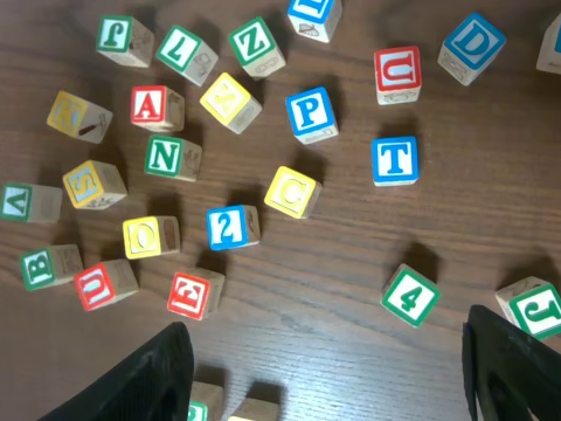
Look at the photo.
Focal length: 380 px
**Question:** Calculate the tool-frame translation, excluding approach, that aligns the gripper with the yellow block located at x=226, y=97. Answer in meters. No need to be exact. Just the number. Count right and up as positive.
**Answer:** (-0.07, 0.03)

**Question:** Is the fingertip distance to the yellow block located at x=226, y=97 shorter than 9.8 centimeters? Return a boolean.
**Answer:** false

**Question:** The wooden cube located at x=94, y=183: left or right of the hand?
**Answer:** left

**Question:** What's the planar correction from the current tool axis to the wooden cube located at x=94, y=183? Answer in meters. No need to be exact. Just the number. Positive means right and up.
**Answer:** (-0.18, -0.03)

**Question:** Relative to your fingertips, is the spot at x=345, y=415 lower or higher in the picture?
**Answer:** lower

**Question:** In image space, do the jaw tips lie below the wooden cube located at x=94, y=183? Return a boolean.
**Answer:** true

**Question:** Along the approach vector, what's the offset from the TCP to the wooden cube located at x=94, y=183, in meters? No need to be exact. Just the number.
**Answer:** 0.21

